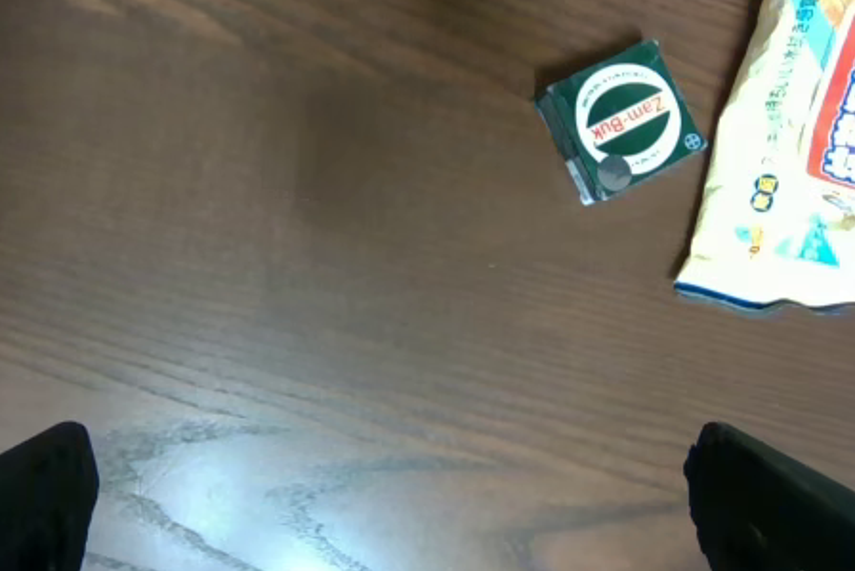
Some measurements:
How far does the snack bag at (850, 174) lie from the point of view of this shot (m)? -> 0.295 m.
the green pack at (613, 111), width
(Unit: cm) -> I'd say 6.5 cm.
